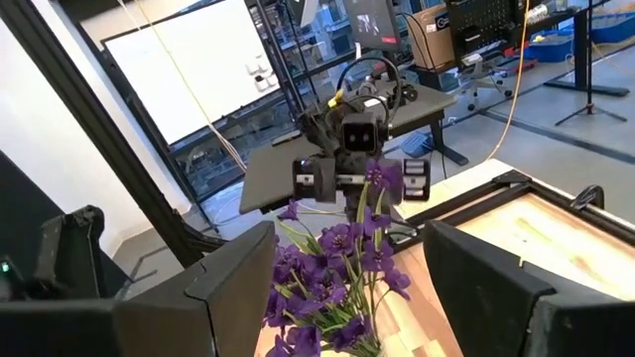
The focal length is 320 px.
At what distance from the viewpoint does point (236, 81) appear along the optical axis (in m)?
2.87

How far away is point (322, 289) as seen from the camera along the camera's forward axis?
270mm

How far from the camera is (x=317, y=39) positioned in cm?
331.9

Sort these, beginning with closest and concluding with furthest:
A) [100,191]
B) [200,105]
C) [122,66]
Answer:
1. [122,66]
2. [200,105]
3. [100,191]

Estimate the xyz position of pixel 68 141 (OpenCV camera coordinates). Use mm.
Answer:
(-2328, -340, 2924)

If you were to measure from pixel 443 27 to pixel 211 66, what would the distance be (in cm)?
184.9

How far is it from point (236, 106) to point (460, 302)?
3.03 meters

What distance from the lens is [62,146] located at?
2906 mm

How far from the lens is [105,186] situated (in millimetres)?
3162

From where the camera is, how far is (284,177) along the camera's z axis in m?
1.16

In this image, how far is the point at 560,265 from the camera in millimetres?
548

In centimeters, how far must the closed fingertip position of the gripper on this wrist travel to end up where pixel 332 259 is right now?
18.1

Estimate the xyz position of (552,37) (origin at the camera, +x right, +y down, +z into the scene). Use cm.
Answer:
(255.8, -158.0, 357.2)

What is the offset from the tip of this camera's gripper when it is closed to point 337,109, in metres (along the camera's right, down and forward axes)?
(0.011, -0.121, 0.370)

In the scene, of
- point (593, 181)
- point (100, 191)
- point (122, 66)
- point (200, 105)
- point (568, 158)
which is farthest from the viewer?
point (100, 191)

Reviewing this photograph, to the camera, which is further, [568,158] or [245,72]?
[245,72]

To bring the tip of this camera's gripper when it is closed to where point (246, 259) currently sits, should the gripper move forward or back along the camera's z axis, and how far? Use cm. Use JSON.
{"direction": "back", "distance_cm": 3.4}

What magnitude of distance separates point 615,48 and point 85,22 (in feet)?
16.74

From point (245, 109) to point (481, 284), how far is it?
10.100ft

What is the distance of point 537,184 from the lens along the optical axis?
0.72m

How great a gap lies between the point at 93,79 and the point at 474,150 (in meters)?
3.42

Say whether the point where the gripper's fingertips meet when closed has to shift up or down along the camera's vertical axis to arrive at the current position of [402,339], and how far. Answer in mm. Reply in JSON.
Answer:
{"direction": "down", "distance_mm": 251}

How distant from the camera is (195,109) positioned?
2767mm

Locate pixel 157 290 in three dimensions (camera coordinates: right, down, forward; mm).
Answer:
(-31, 21, 60)

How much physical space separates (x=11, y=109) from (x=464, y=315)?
3622 millimetres
